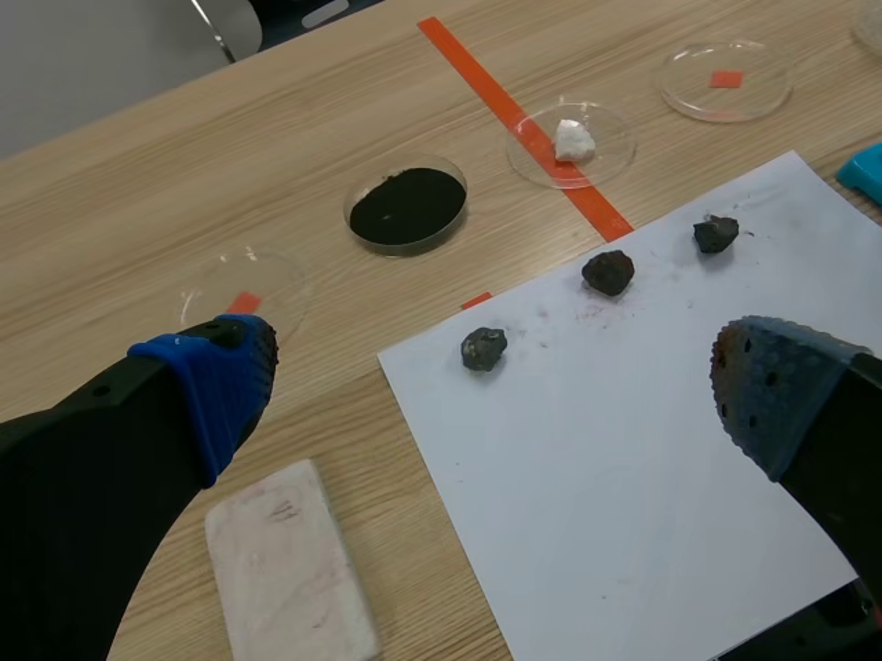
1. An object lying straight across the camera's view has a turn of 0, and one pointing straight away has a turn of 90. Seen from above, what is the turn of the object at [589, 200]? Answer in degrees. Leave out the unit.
66
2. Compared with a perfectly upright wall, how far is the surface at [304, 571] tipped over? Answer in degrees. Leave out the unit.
89
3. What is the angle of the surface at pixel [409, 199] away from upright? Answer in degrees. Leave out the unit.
88
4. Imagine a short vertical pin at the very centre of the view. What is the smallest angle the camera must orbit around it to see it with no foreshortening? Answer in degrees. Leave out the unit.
56
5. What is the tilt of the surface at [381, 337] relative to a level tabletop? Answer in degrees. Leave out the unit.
0
